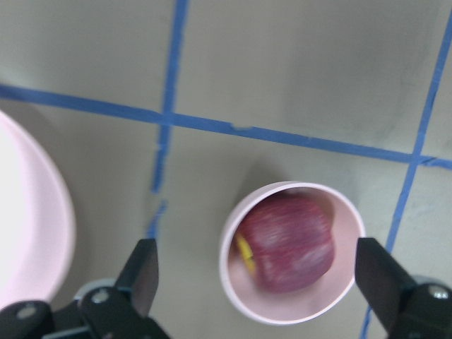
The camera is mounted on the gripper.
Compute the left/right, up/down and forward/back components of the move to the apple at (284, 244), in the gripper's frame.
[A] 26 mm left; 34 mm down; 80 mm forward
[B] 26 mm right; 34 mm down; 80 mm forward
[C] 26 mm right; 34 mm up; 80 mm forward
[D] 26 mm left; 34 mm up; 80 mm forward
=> [B]
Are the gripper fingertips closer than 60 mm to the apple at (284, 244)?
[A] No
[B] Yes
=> [A]
